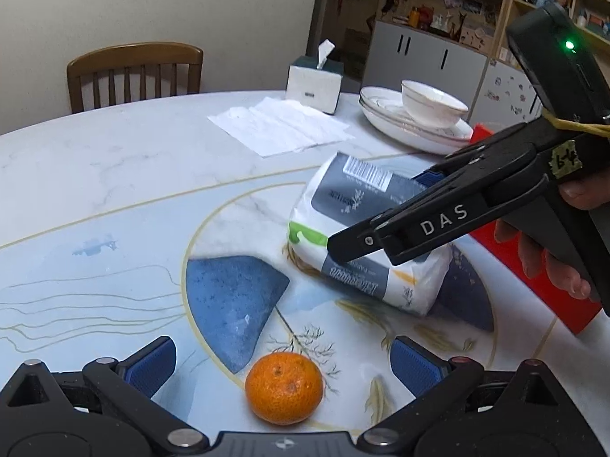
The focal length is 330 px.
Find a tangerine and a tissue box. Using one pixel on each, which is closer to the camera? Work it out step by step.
Tangerine: pixel (284, 388), depth ~ 13.8 cm
Tissue box: pixel (314, 85), depth ~ 47.6 cm
Comparison: 13.8 < 47.6
Closer: tangerine
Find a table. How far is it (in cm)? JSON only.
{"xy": [64, 185], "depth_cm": 27.5}
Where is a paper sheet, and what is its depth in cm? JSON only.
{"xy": [283, 125], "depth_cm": 42.8}
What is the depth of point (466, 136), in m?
0.447
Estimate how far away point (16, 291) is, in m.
0.178
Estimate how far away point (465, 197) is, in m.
0.120
